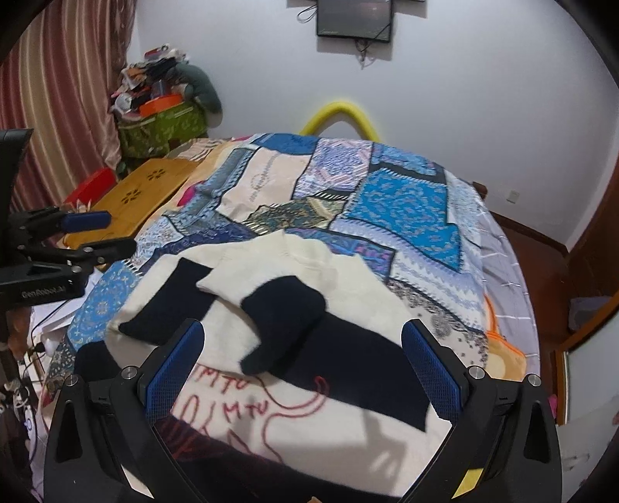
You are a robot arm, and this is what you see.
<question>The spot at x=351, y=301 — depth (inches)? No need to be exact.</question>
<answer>Its depth is about 12in.</answer>
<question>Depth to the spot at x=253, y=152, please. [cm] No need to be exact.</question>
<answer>I'd say 67cm.</answer>
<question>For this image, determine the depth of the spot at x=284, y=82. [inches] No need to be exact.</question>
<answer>About 47in.</answer>
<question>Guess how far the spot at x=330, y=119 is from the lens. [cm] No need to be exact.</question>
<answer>It's 129cm away.</answer>
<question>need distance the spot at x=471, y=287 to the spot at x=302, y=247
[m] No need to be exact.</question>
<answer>The distance is about 0.32m.</answer>
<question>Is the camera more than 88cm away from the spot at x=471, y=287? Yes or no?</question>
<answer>no</answer>
